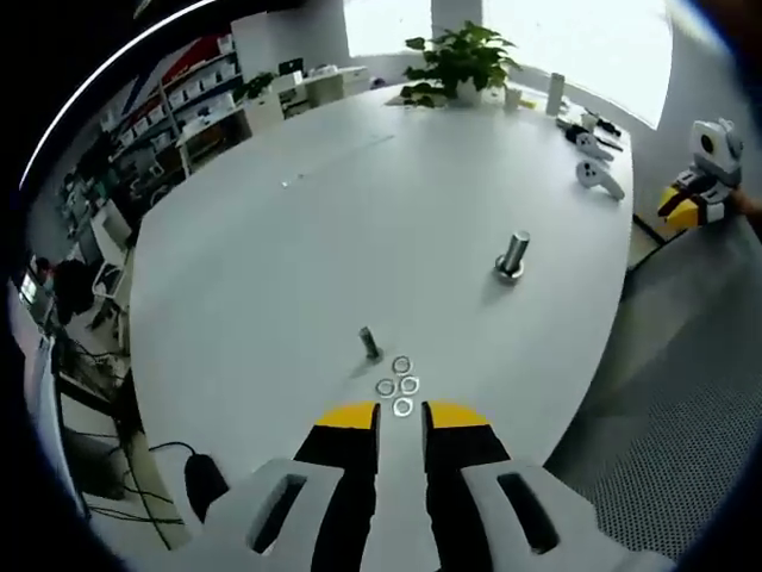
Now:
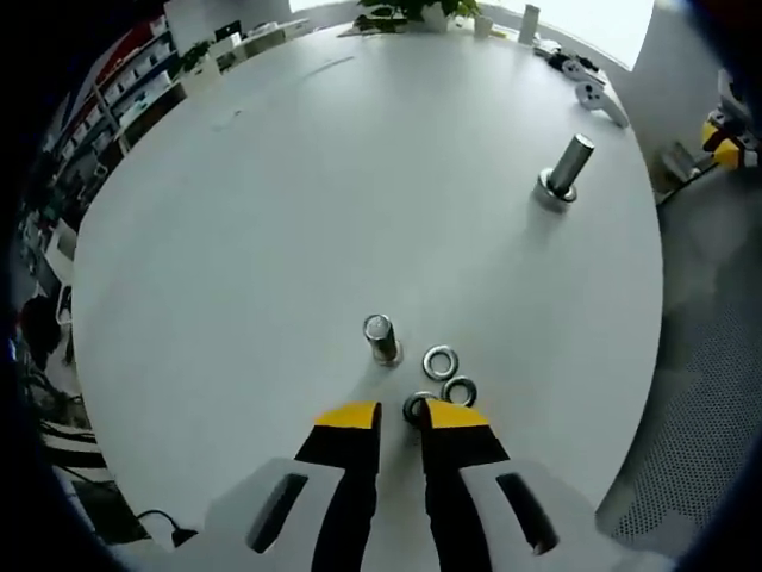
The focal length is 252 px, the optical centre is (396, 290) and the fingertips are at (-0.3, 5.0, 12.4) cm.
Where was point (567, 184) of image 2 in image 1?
[515, 266]
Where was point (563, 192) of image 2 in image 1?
[513, 272]
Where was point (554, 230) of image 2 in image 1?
[501, 299]
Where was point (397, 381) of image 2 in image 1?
[376, 373]
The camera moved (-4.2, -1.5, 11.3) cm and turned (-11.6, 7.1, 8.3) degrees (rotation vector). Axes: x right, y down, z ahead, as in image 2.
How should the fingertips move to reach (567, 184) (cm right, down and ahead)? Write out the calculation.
Same point in image 1: (515, 266)
Lens distortion: too large to triangulate
Depth ~ 14.9 cm
Right of the camera ~ 13.2 cm
Down from the camera ~ -8.2 cm
Offset = (right, down, depth) - fingertips = (13.2, -8.2, 14.9) - (-0.3, 5.0, 12.4) = (13.5, -13.2, 2.5) cm
Between the fingers? no
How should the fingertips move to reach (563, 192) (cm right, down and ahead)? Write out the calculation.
Same point in image 1: (513, 272)
Lens distortion: too large to triangulate
Depth ~ 15.7 cm
Right of the camera ~ 13.3 cm
Down from the camera ~ -7.8 cm
Offset = (right, down, depth) - fingertips = (13.3, -7.8, 15.7) - (-0.3, 5.0, 12.4) = (13.6, -12.8, 3.3) cm
Between the fingers? no
